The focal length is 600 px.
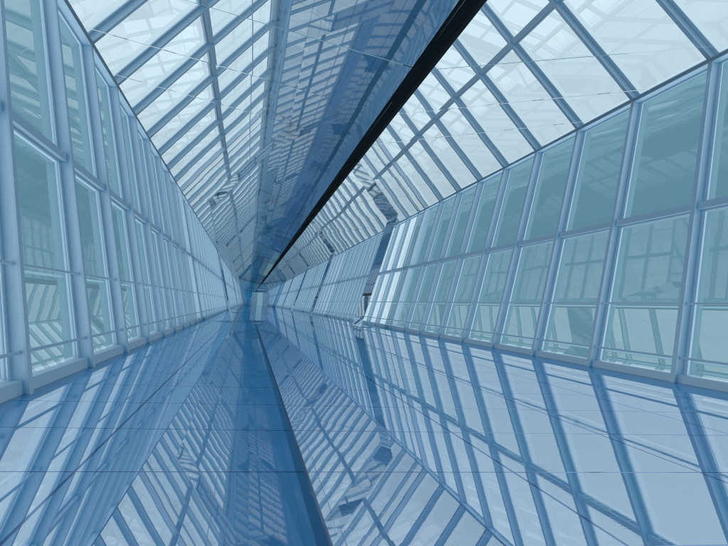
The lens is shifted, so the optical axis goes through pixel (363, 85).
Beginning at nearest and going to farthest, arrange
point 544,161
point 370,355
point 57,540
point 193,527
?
point 57,540 < point 193,527 < point 370,355 < point 544,161

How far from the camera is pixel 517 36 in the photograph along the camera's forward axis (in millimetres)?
6906

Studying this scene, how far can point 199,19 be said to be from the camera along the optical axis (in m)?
7.73

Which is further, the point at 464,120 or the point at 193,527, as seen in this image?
the point at 464,120

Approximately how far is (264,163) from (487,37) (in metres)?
9.12

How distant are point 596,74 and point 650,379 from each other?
413 cm

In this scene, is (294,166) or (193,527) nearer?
(193,527)

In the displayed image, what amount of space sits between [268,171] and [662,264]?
32.3 metres

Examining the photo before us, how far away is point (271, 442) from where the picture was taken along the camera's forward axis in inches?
131

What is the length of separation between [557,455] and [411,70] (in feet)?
16.9

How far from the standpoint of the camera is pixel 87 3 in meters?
8.10

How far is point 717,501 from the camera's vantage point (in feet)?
8.51

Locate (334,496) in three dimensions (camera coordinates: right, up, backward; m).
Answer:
(-0.12, -1.66, -2.43)

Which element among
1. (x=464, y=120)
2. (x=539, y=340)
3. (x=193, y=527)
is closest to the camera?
(x=193, y=527)

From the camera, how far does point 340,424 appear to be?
392 cm

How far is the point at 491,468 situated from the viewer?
9.75ft

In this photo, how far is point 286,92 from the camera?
31.3 feet

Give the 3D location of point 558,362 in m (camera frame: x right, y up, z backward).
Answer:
(3.18, -4.53, -9.84)

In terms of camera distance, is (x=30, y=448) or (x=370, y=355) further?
(x=370, y=355)

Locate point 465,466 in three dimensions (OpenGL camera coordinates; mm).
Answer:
(505, -1898, -3002)

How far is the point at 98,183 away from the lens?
853 cm

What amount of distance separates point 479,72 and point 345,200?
426 inches

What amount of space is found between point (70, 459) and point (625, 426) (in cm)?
361
